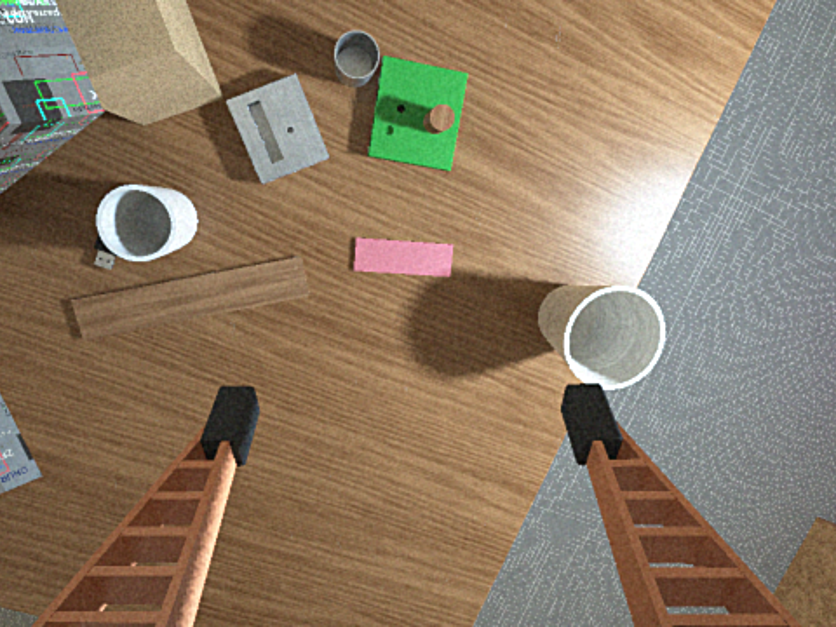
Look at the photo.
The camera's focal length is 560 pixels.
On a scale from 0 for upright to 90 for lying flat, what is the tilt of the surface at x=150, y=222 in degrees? 90
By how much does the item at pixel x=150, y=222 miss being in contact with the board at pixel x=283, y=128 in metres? 0.055
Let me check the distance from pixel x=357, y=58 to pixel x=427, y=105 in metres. 0.062
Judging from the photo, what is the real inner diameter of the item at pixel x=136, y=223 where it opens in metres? 0.043
